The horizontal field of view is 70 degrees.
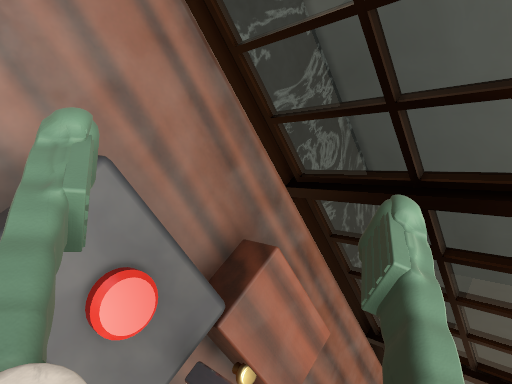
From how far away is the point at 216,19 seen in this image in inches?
43.25

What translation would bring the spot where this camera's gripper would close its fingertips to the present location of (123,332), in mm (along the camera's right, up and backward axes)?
(-77, -88, -90)

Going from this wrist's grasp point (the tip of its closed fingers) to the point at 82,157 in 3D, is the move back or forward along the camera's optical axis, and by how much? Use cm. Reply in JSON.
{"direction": "back", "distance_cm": 3.4}

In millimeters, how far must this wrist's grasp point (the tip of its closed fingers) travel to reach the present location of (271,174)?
261

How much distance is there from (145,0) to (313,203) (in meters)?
1.215

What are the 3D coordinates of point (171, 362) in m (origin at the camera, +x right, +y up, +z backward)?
(-0.061, -0.123, -0.265)

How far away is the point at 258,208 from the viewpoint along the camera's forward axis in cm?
38.5

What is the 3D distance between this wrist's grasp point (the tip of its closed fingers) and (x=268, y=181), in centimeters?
25.8

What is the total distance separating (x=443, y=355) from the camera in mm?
83

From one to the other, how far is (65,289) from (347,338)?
1.365 feet

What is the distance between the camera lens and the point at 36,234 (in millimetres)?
78

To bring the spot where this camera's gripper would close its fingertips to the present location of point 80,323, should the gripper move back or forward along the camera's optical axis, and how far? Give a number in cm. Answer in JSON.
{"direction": "forward", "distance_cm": 8.4}

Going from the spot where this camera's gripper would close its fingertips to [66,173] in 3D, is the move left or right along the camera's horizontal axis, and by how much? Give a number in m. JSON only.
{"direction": "left", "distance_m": 0.044}

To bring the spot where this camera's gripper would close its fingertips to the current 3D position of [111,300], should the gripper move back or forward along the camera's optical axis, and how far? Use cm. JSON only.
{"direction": "forward", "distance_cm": 8.4}

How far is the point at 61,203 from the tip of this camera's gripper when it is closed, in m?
0.063

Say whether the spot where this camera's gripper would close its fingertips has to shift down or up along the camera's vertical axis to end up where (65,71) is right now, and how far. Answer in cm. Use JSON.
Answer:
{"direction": "up", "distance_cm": 8.1}

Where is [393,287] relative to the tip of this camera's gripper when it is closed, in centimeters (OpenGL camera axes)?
(4.6, -3.0, 2.7)

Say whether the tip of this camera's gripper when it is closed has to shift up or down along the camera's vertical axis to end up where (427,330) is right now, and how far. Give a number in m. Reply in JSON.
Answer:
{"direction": "down", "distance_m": 0.035}

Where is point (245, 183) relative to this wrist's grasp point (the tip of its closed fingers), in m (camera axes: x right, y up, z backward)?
(-0.006, 0.007, -0.235)

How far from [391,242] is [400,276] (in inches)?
0.46
